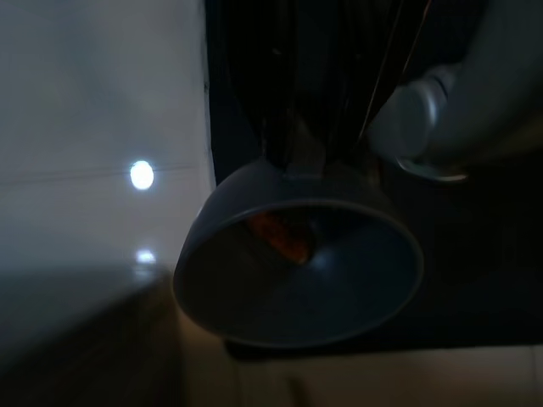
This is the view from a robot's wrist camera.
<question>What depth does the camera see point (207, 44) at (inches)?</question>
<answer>about 28.0 inches</answer>
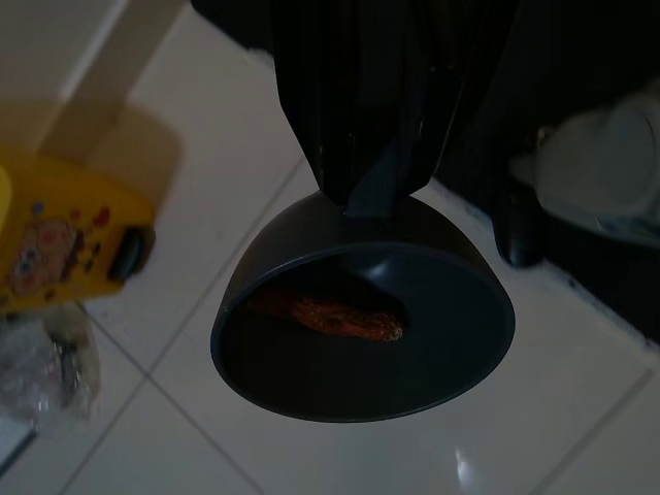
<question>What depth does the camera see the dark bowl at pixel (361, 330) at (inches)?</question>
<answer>about 6.6 inches</answer>
